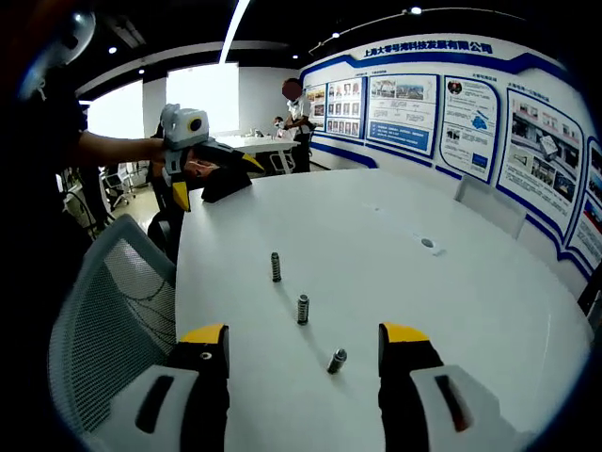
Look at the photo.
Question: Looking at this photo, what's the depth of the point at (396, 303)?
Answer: 305mm

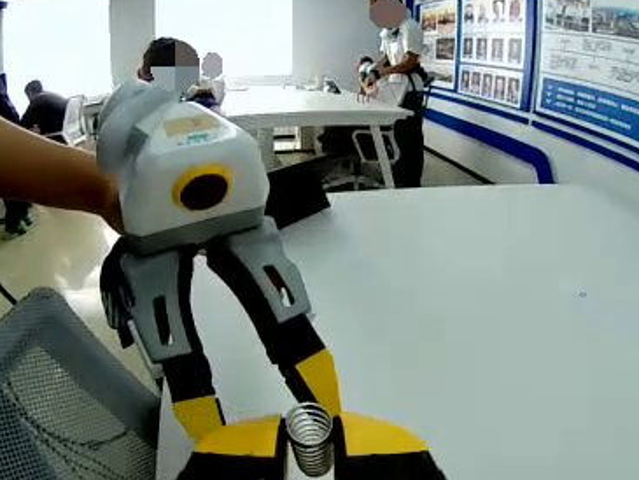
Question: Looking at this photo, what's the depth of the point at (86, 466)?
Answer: 214mm

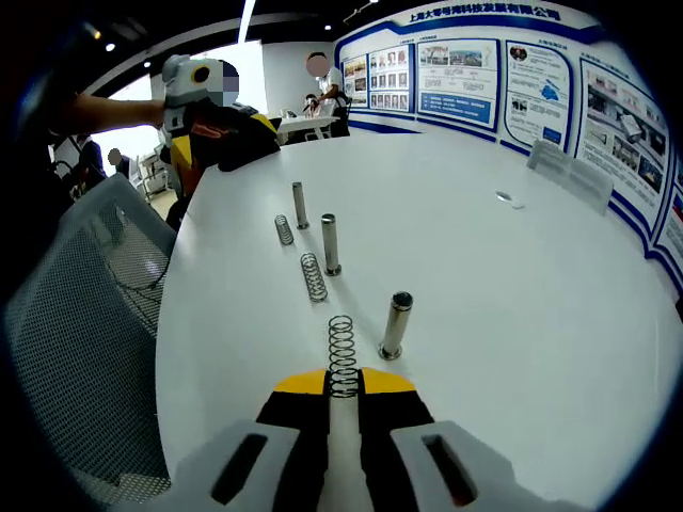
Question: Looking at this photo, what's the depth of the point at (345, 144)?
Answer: 690mm

